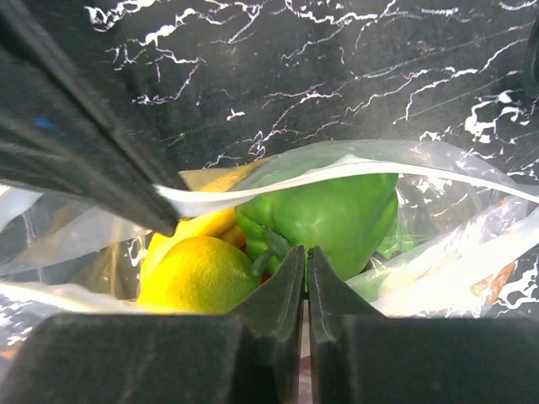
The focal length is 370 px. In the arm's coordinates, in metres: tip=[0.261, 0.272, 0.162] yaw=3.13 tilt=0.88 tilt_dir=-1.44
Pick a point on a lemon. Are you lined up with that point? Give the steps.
Lemon: pixel (200, 281)
Where the gripper would land, going straight down: (337, 228)
Error right in the image ~ -0.049 m
Error up in the image ~ -0.015 m
Image right, in the arm's axes = (cos(yaw), sin(yaw)) = (cos(3.13), sin(3.13)) = (-1.000, 0.012)
Image up, in the arm's axes = (-sin(yaw), cos(yaw)) = (-0.012, -1.000)
Move = error right * image right + error up * image up = -0.049 * (-1.000, 0.012) + (-0.015) * (-0.012, -1.000) = (0.049, 0.014) m
Goal = tip + move = (0.261, 0.272) + (0.049, 0.014) = (0.310, 0.286) m
Distance to move = sqrt(0.049**2 + 0.014**2) = 0.051 m
Lined up (within 0.02 m)? 0.051 >= 0.02, so no
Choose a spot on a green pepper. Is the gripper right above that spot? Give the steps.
Green pepper: pixel (332, 214)
Where the gripper would land, going straight down: (337, 228)
Error right in the image ~ 0.009 m
Error up in the image ~ 0.015 m
Image right, in the arm's axes = (cos(yaw), sin(yaw)) = (cos(3.13), sin(3.13)) = (-1.000, 0.012)
Image up, in the arm's axes = (-sin(yaw), cos(yaw)) = (-0.012, -1.000)
Move = error right * image right + error up * image up = 0.009 * (-1.000, 0.012) + 0.015 * (-0.012, -1.000) = (-0.009, -0.015) m
Goal = tip + move = (0.261, 0.272) + (-0.009, -0.015) = (0.252, 0.257) m
Distance to move = sqrt((-0.009)**2 + (-0.015)**2) = 0.017 m
Lined up (within 0.02 m)? 0.017 < 0.02, so yes
